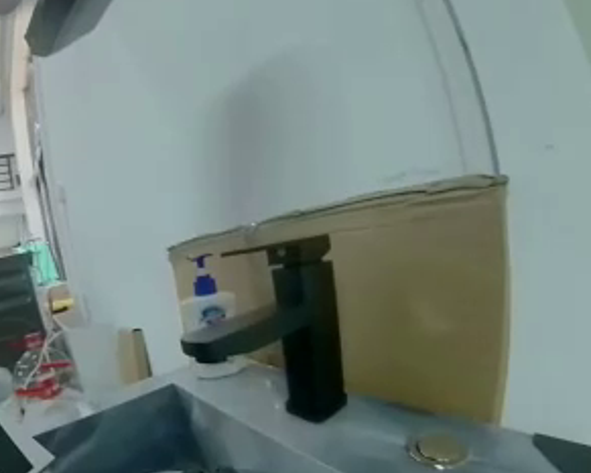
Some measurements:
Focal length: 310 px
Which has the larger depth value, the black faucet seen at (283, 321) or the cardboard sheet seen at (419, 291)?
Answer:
The cardboard sheet.
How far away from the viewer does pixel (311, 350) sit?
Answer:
26.7 cm.
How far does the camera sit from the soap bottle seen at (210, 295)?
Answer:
39.5 cm.
